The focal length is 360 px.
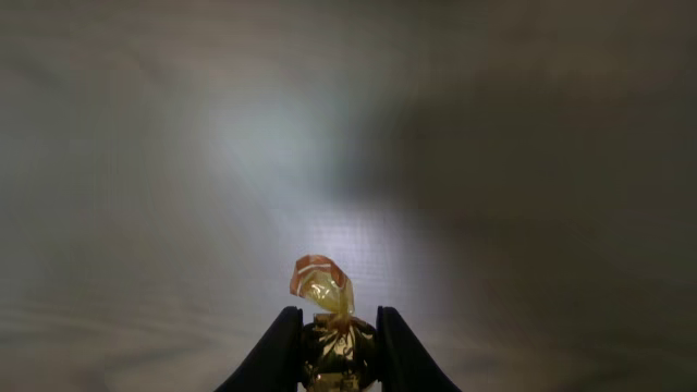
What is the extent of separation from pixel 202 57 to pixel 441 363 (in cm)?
26.6

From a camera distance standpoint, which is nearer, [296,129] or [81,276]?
[296,129]

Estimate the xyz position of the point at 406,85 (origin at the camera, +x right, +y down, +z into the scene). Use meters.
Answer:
(0.039, -0.073, 0.228)

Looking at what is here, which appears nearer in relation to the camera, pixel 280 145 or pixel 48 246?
pixel 280 145

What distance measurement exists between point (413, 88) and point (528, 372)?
21.0 cm

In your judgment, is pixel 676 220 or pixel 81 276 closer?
pixel 676 220

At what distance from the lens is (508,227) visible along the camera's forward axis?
0.234 metres

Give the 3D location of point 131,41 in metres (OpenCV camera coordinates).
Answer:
(-0.145, -0.106, 0.238)

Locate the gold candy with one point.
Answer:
(325, 289)

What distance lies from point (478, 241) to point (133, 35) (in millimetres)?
269

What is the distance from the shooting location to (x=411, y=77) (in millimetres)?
227

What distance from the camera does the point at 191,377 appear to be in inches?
10.48

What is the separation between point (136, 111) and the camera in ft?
0.800

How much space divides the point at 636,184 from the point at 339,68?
0.669 ft

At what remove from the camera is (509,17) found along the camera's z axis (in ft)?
0.716

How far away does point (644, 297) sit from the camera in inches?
9.18

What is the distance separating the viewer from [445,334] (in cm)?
24.7

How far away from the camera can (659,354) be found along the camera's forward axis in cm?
23.7
